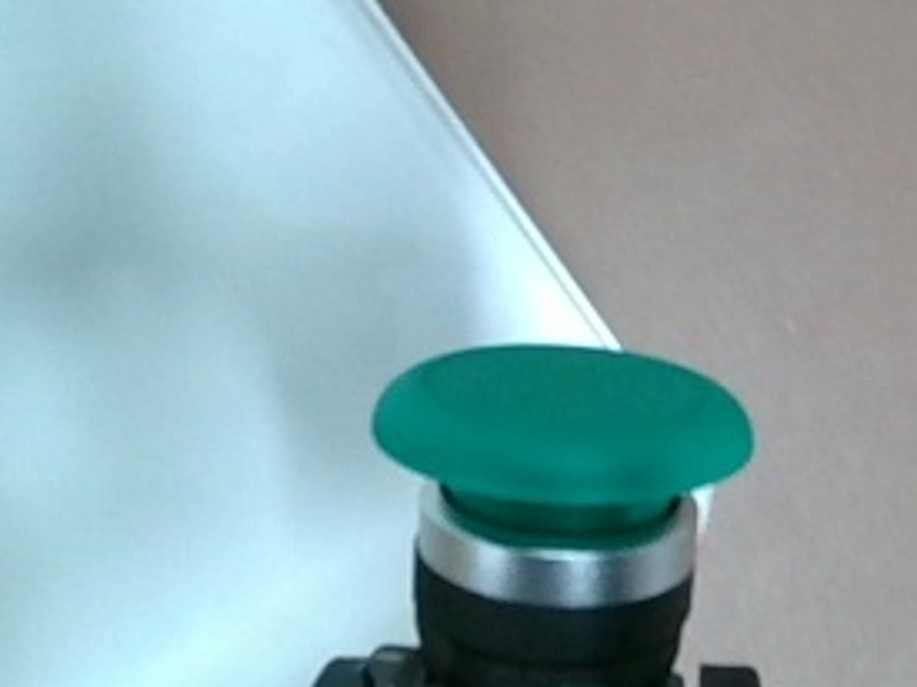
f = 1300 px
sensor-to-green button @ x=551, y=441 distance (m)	0.130
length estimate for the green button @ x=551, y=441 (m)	0.038
